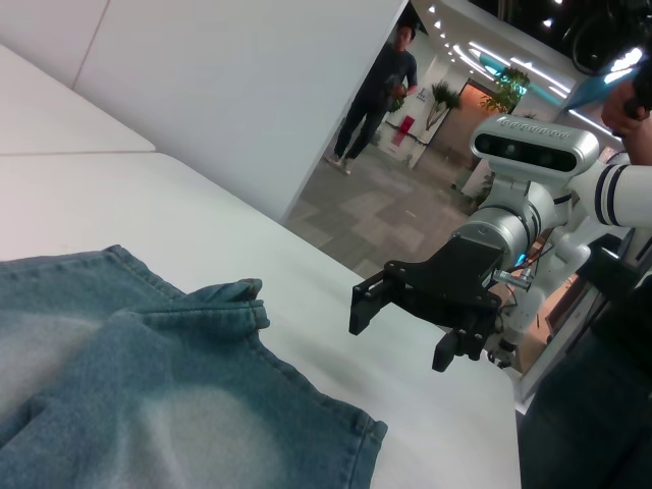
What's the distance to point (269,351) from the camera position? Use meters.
In this image, the depth of point (269,351) is roughly 0.51 metres.
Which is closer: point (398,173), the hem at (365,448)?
Of the hem at (365,448) and point (398,173), the one nearer the lens is the hem at (365,448).
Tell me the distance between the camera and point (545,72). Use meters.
From the viewpoint of this photo, point (545,72) is 5.68 metres away.
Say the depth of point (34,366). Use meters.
Point (34,366) is at a depth of 0.37 metres.
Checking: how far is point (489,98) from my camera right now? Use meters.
Point (489,98) has a depth from the camera of 5.74 metres.
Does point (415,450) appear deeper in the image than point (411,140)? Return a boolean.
False
